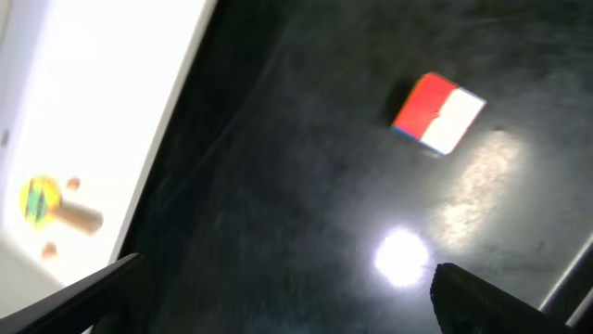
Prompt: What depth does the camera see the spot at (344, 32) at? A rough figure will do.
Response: approximately 31 centimeters

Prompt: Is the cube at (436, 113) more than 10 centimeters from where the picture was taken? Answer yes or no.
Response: yes

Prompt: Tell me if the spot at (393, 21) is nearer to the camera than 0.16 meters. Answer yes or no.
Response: no

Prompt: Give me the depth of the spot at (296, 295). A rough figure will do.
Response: approximately 35 centimeters

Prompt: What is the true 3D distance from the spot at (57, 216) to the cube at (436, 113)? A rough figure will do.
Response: approximately 37 centimeters

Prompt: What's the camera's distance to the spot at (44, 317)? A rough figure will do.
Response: approximately 6 centimeters

